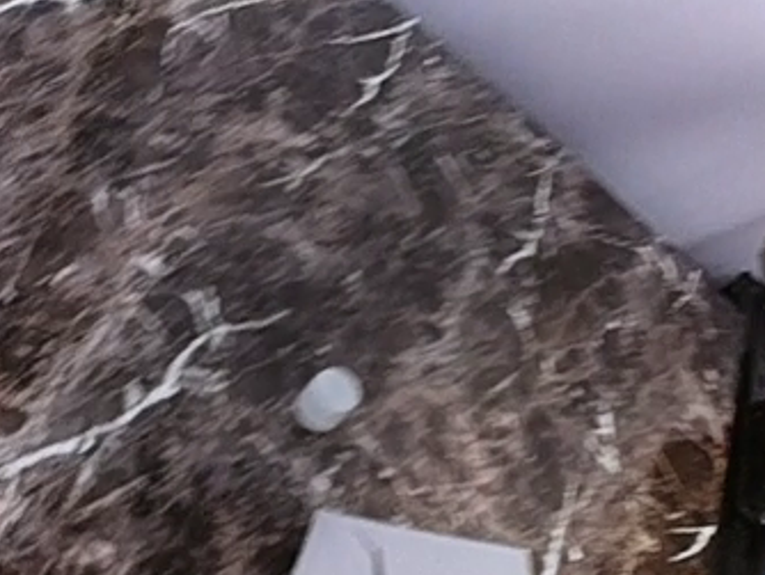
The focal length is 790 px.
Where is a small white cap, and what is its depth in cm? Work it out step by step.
Position in the image: (330, 397)
Edges: (303, 423), (353, 373)
Apparent span = sqrt((353 - 303)^2 + (423 - 373)^2) = 71 px
Physical span: about 3.5 cm
Depth = focal length * physical span / apparent span = 790 * 3.5 / 71 = 38.9 cm
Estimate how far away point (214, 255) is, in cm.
40.4
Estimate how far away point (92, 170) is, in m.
0.389
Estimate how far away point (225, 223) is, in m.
0.423
